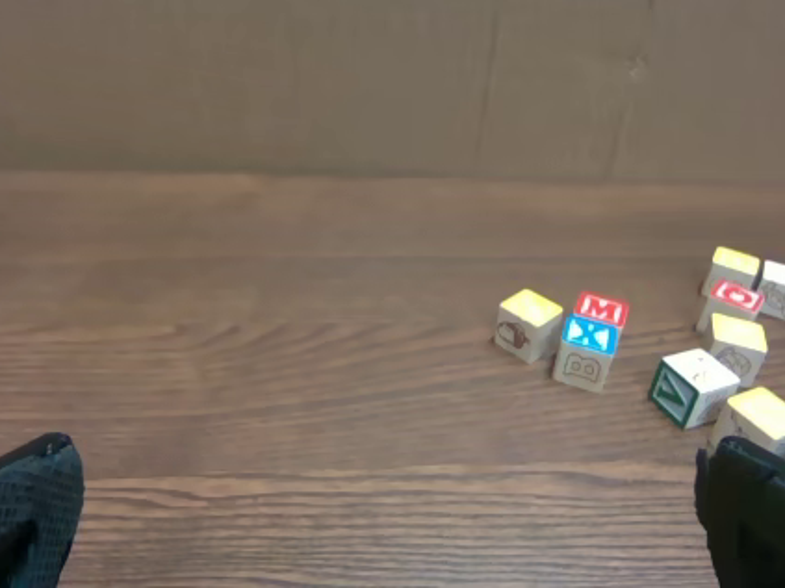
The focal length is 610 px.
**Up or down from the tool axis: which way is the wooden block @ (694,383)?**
To aim directly at the wooden block @ (694,383), the end effector must shift, in its own frame, down.

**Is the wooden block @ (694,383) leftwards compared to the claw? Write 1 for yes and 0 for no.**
0

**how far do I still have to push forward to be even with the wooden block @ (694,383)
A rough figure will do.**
Projected onto the approach axis, the distance from the fingertips to the wooden block @ (694,383) comes to 19 cm.

